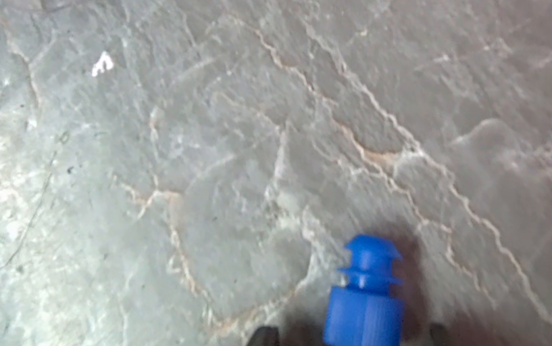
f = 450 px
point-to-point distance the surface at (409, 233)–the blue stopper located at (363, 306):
2.2 cm
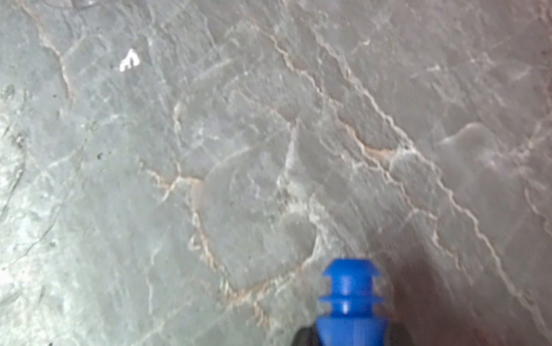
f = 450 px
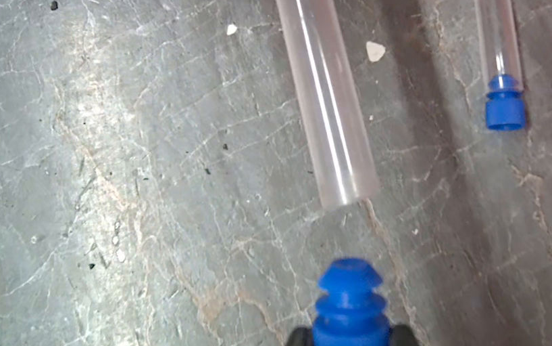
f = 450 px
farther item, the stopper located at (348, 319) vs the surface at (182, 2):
the surface at (182, 2)
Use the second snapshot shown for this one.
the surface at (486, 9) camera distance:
12.0 cm
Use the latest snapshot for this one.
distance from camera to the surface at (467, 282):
18.2 cm
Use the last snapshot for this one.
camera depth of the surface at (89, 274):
19.8 cm
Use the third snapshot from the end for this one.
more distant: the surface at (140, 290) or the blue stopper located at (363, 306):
the surface at (140, 290)
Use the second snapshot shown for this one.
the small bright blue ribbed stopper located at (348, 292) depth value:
9.5 cm
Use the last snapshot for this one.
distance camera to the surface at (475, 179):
18.4 cm
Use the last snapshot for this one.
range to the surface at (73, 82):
20.4 cm
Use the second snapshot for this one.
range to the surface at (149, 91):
12.5 cm
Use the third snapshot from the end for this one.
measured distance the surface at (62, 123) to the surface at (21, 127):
1.0 cm
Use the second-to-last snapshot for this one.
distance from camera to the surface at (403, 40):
12.2 cm
